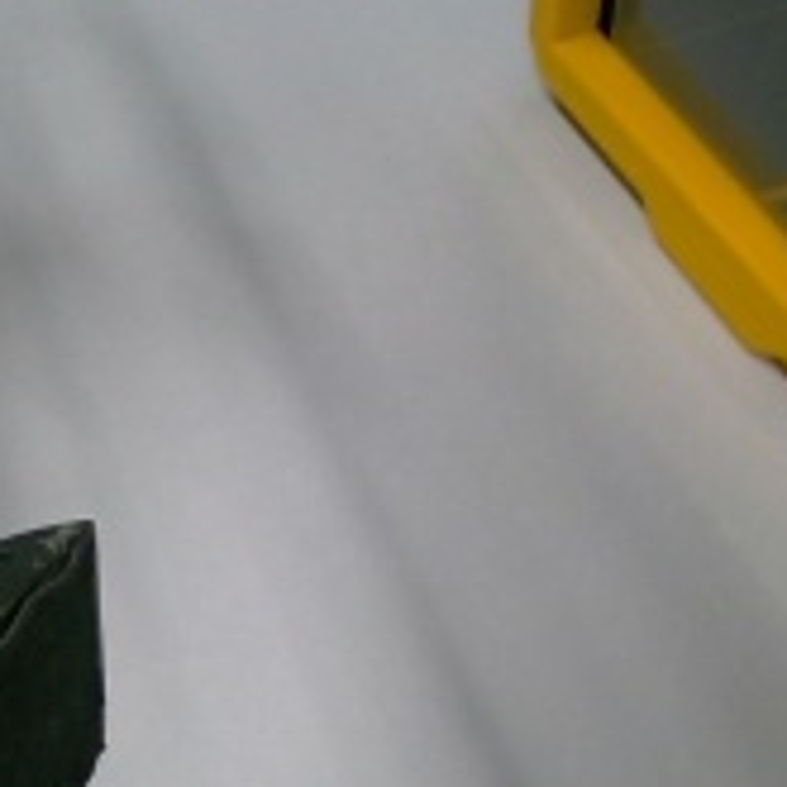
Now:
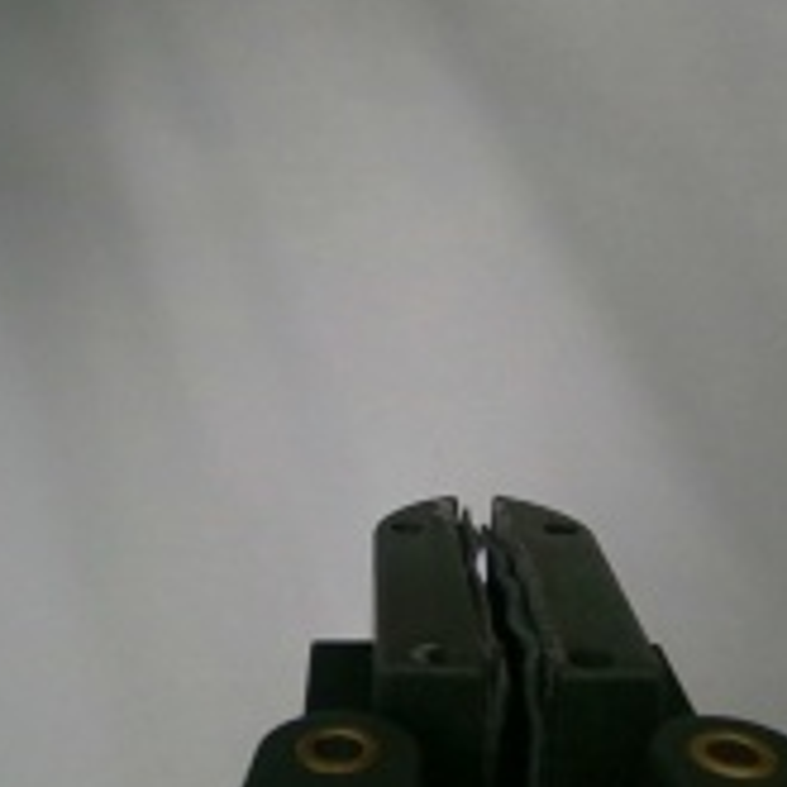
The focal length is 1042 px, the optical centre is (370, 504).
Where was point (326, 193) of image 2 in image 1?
[176, 474]
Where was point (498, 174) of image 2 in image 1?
[317, 465]
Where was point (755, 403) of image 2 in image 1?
[511, 665]
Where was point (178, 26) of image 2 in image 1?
[56, 319]
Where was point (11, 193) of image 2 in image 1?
out of view
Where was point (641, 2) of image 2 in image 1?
[433, 330]
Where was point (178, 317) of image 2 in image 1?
hidden
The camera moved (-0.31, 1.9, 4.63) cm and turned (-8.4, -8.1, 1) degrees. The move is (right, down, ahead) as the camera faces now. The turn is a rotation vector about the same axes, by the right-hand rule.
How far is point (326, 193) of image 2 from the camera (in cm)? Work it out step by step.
Same point in image 1: (176, 474)
Lens distortion: small
Without the rotation = (176, 474) rotated by (8.4, 8.1, -1) degrees = (322, 323)
Disparity in y = 323 − 193 = 130 px
Pixels from centre = 323 − 504 = -181 px
Depth = (focal length × move down − pixels from centre × move ahead) ÷ disparity = (1042 × 1.9 − (-181) × 4.63) ÷ 130 = (1979.8 − (-838.03)) ÷ 130 = 2817.83 ÷ 130 = 21.7 cm
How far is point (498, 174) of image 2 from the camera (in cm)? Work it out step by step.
Same point in image 1: (317, 465)
Lens distortion: small
Without the rotation = (317, 465) rotated by (8.4, 8.1, -1) degrees = (463, 309)
Disparity in y = 309 − 174 = 135 px
Pixels from centre = 309 − 504 = -195 px
Depth = (focal length × move down − pixels from centre × move ahead) ÷ disparity = (1042 × 1.9 − (-195) × 4.63) ÷ 135 = (1979.8 − (-902.85)) ÷ 135 = 2882.65 ÷ 135 = 21.4 cm
